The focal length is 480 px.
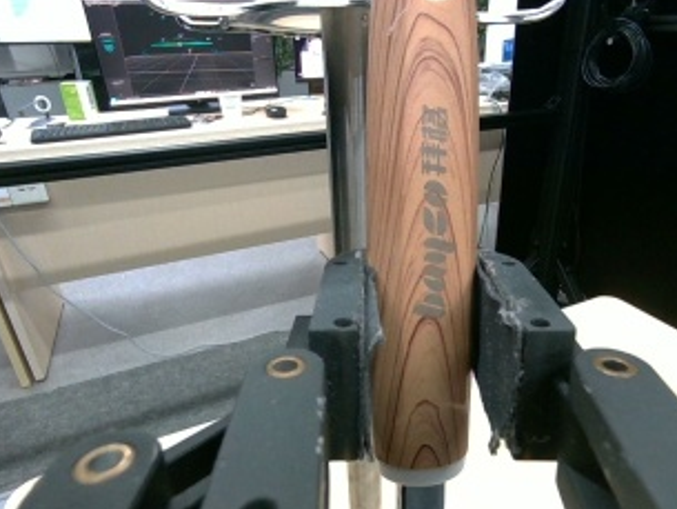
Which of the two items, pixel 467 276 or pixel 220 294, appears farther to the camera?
pixel 220 294

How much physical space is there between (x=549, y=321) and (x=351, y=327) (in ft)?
0.108

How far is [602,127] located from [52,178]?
4.581 feet

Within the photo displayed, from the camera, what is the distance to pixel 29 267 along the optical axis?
1426 millimetres

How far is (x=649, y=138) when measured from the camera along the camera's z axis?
123.9cm

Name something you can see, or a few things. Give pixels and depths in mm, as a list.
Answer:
- whisk (422, 245): 94 mm

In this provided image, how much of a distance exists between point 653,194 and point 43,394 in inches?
72.91

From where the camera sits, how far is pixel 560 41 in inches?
51.96

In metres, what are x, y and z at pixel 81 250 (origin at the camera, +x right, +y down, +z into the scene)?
(-0.737, -0.013, 1.456)

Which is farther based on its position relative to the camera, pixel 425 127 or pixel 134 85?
pixel 134 85

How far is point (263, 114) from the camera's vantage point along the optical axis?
1654 millimetres

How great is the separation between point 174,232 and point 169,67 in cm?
56.8

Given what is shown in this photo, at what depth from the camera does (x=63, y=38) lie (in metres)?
3.086

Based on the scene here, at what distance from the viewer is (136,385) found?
151.2cm

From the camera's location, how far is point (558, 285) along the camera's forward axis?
5.208ft

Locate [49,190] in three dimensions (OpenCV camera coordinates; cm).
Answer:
(-76.9, -17.3, 136.2)

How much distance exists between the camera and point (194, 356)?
1637mm

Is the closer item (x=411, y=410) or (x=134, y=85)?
(x=411, y=410)
